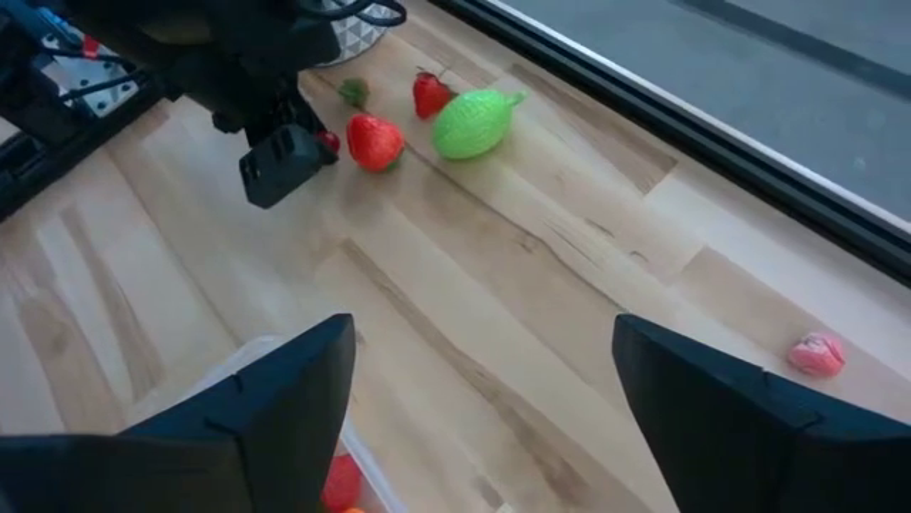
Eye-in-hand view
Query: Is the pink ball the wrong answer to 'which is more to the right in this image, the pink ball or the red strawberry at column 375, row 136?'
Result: no
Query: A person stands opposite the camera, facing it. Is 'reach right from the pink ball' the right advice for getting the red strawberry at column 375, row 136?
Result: yes
